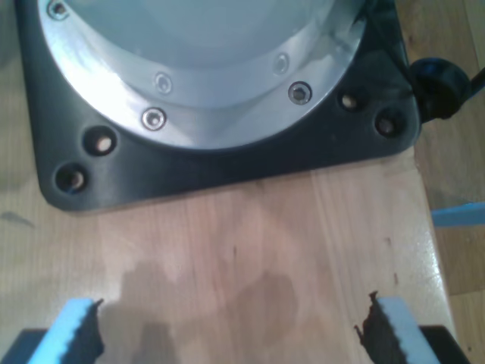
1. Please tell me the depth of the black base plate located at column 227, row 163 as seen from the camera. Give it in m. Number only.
0.163
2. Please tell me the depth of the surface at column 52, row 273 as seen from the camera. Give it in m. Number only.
0.176
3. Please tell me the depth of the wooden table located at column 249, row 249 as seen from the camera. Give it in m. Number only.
0.178
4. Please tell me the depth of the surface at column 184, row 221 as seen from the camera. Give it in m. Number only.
0.179
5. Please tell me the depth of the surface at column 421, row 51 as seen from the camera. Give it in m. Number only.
1.053
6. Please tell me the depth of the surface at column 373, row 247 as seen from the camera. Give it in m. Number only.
0.179
